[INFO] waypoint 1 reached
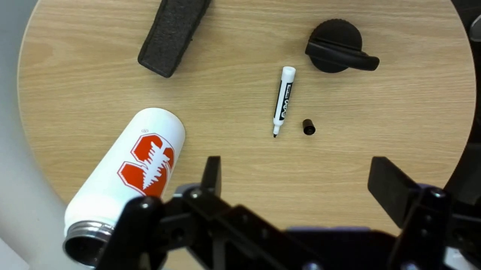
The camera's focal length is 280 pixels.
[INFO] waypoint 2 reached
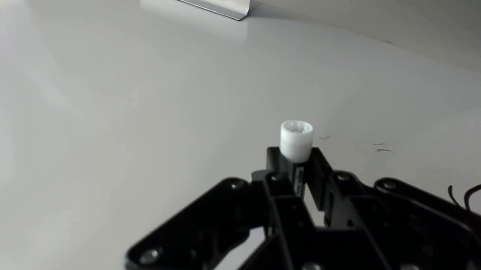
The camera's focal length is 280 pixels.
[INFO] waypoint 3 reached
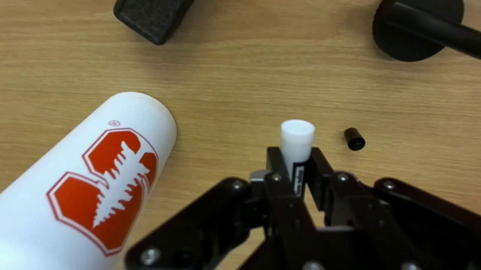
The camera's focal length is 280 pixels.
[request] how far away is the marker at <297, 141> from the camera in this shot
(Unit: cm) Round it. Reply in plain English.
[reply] That's 15 centimeters.
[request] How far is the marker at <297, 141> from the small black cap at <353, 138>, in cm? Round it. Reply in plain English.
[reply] Best guess: 17 centimeters.
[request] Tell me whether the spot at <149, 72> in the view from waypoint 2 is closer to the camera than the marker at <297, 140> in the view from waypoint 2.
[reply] no
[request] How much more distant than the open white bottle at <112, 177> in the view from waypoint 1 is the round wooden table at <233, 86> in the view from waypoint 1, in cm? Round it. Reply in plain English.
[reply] Approximately 11 centimeters.
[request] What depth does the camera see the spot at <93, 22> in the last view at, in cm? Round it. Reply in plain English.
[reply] About 26 centimeters from the camera.
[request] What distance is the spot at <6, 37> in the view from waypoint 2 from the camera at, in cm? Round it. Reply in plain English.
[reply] Roughly 41 centimeters.
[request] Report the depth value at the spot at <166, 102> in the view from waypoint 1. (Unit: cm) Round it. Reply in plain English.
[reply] Roughly 43 centimeters from the viewpoint.
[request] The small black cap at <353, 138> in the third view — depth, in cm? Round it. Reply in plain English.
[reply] 29 centimeters, roughly.
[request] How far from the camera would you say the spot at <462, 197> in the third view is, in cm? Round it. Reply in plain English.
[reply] About 36 centimeters.
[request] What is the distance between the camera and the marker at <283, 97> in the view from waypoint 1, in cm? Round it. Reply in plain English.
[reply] Close to 40 centimeters.
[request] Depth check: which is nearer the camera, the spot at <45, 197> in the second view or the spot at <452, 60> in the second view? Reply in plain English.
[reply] The nearer one is the spot at <45, 197> in the second view.
